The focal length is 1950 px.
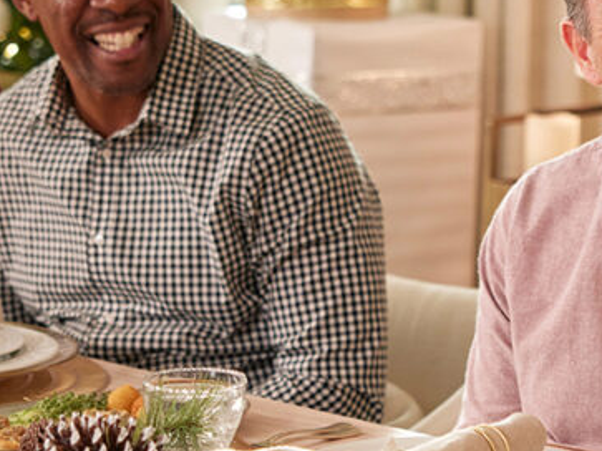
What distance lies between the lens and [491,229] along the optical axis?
2361 mm

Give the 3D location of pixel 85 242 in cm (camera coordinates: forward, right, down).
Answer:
(301, -33, 3)

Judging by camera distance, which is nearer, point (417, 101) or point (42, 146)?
point (42, 146)

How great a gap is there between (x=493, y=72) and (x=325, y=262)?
338 cm

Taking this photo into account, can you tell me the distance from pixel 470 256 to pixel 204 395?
4.16 m

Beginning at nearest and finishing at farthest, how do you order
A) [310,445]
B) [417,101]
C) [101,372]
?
[310,445], [101,372], [417,101]

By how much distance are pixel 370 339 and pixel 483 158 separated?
314 centimetres

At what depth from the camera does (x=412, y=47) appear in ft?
18.9

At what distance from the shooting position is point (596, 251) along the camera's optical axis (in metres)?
2.23

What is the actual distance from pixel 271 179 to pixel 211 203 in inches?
3.7

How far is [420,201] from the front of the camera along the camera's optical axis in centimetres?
587

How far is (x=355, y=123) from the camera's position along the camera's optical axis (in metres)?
5.66

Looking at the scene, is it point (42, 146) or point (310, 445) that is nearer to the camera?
point (310, 445)

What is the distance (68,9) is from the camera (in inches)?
117

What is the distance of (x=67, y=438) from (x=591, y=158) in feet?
2.56

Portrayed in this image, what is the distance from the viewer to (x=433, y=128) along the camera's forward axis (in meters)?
5.86

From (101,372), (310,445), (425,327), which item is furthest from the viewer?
(425,327)

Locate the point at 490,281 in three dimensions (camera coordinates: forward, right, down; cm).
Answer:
(237, 23, 7)

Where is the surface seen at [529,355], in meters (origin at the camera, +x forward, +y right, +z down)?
(2.28, 0.27, 0.15)

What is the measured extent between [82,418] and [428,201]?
13.3ft

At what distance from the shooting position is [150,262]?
293cm

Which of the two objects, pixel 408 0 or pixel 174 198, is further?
pixel 408 0

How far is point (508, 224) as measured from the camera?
2.34 meters
